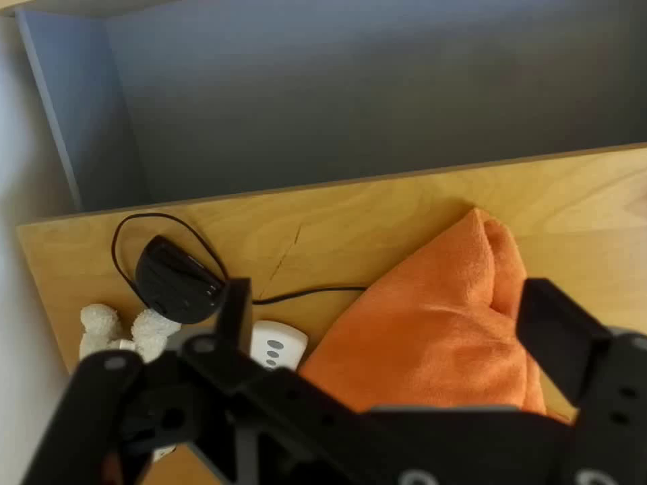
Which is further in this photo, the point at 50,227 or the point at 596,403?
the point at 50,227

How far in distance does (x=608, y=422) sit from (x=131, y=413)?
8.7 cm

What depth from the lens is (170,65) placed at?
27.32 inches

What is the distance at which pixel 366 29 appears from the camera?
63.5cm

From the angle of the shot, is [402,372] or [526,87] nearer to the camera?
[402,372]

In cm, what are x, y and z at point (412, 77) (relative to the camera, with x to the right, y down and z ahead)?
(11.3, -21.3, 64.7)

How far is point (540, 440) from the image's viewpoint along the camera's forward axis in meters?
0.090

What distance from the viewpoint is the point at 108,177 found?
667 mm

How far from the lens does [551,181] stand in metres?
0.432

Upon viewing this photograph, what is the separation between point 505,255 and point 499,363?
92 mm

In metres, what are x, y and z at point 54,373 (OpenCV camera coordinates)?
(-0.380, 0.185, 0.672)

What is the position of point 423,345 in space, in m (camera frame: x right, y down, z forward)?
(0.088, 0.092, 0.446)

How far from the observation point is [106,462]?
7.9 centimetres

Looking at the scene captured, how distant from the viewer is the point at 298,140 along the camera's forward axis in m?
0.701

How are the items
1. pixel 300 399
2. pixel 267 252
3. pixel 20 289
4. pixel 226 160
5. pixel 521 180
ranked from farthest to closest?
pixel 226 160, pixel 20 289, pixel 267 252, pixel 521 180, pixel 300 399

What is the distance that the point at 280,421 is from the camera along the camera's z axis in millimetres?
84

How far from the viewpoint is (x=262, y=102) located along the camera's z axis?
691mm

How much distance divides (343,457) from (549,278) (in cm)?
43.7

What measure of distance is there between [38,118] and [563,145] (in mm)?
701

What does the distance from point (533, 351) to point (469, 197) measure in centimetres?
31.0

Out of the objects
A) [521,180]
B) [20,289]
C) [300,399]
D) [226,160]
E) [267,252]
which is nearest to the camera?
[300,399]
